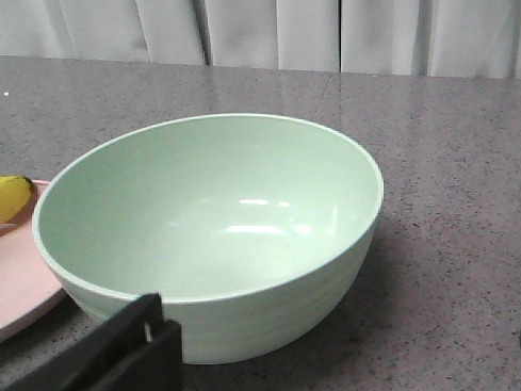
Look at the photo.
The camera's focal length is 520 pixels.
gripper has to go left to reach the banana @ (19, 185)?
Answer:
yes
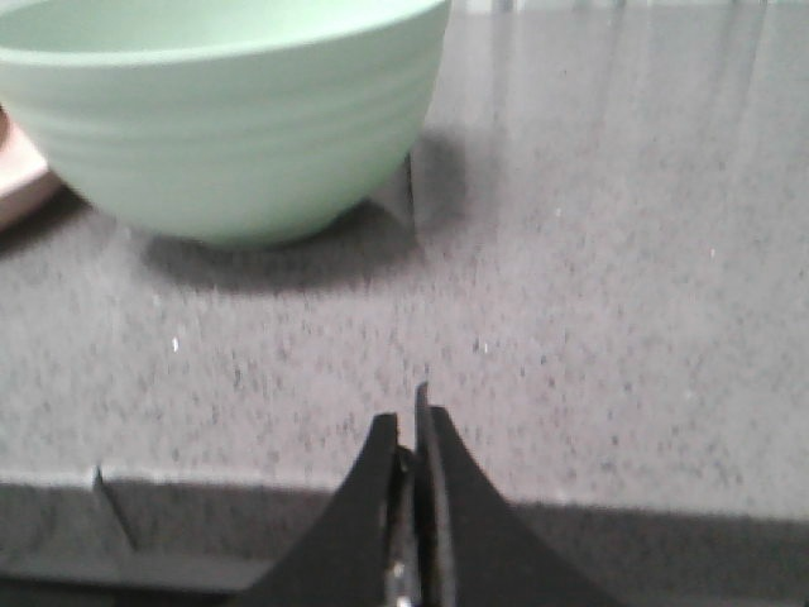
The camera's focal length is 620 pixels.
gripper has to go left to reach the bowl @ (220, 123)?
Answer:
yes
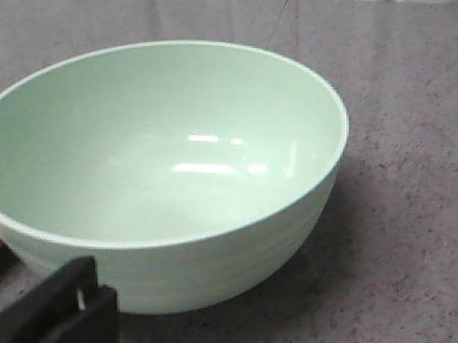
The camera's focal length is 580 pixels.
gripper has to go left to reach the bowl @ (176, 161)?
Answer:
yes
